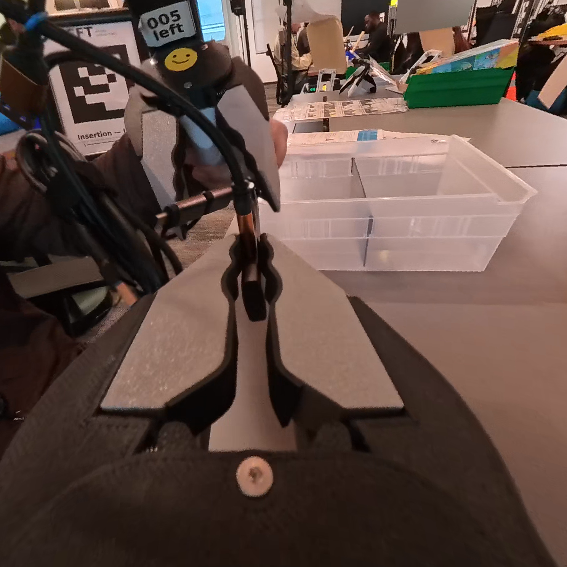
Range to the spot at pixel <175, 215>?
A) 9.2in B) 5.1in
B

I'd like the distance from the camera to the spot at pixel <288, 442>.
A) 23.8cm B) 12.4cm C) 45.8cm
A

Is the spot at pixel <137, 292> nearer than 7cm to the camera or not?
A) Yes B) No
B

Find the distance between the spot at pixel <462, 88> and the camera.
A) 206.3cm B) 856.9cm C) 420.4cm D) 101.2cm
D

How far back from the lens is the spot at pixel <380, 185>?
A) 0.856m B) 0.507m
B

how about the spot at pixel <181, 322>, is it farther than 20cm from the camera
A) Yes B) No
B

